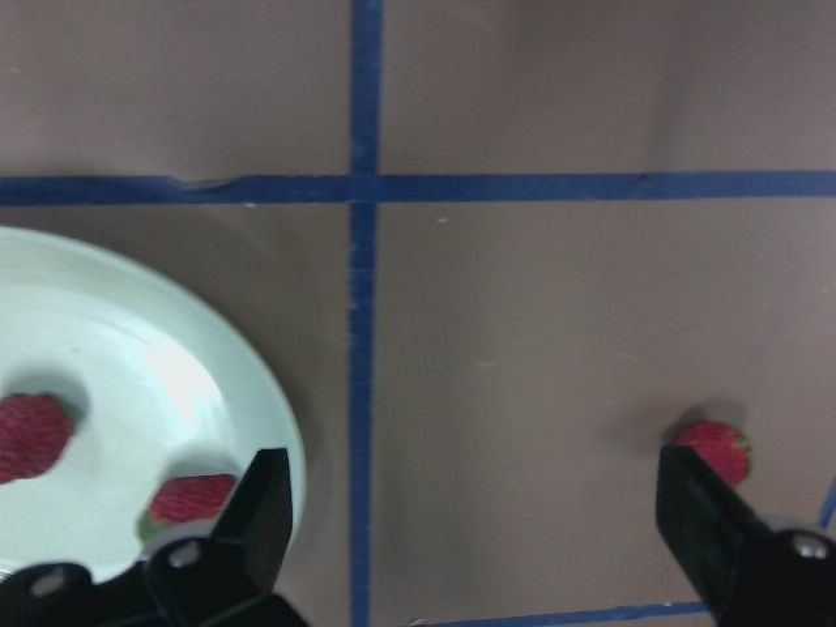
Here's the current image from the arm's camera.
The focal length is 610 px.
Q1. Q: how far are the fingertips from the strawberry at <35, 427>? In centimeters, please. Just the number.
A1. 16.5

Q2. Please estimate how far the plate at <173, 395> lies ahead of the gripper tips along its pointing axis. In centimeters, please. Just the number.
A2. 6.5

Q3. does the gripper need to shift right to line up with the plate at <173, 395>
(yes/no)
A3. no

